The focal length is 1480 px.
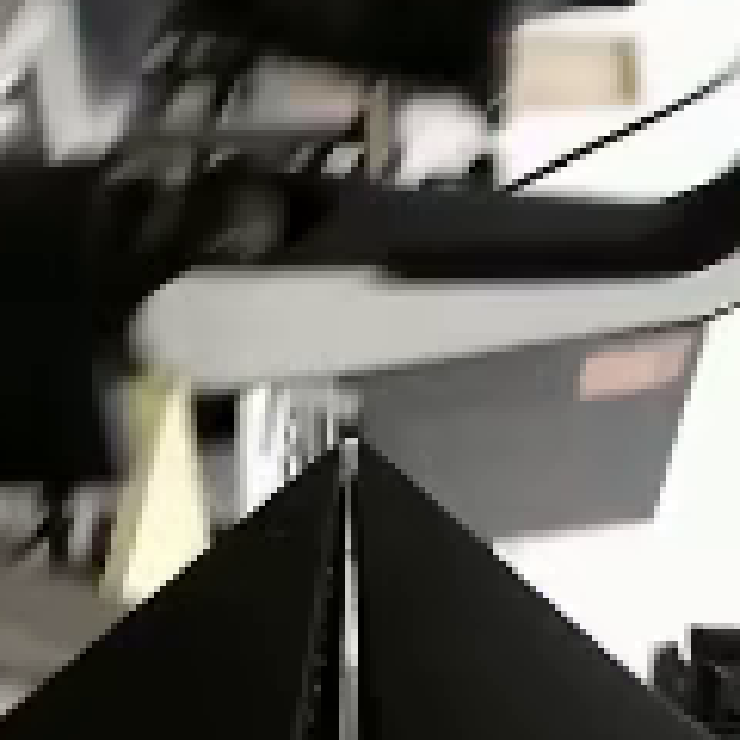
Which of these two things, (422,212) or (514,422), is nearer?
(422,212)

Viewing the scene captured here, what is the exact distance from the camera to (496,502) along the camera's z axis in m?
1.83

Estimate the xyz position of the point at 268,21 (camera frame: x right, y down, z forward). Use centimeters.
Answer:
(-10.8, -36.9, 155.0)

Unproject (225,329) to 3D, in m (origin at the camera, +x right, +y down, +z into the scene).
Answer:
(-0.058, -0.016, 0.588)

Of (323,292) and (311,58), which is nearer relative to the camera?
(323,292)

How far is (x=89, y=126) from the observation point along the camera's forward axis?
2.863ft

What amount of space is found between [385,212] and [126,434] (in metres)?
0.15

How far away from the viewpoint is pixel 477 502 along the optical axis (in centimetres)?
182.4

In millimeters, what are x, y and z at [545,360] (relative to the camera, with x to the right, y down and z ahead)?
(188, -10, 1596)

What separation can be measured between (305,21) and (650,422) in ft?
1.99

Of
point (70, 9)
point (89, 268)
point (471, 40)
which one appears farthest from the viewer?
point (471, 40)

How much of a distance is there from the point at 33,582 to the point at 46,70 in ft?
1.22

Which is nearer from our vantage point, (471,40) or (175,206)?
(175,206)

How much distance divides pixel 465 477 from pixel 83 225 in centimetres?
123.5

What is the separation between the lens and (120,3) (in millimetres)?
925

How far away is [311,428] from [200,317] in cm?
137.2

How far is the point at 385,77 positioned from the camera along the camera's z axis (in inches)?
60.46

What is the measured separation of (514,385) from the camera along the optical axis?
5.335ft

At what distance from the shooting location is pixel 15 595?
17.00 inches

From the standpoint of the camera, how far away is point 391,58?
1524mm

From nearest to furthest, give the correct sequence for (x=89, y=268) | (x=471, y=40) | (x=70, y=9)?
(x=89, y=268) → (x=70, y=9) → (x=471, y=40)

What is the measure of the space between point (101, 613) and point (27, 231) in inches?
7.85

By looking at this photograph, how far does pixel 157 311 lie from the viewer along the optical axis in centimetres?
58.5
